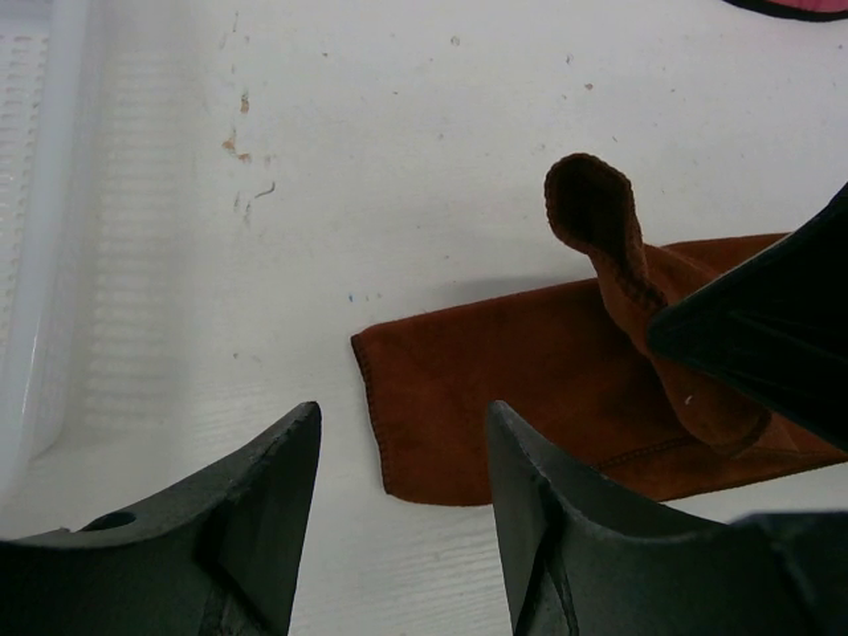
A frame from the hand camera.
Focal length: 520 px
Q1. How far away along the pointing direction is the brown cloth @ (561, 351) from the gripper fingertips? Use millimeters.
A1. The gripper's remaining advance to be level with the brown cloth @ (561, 351) is 127 millimeters.

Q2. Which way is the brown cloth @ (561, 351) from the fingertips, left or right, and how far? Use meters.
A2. Measured left/right from the fingertips, the brown cloth @ (561, 351) sits 0.092 meters right.

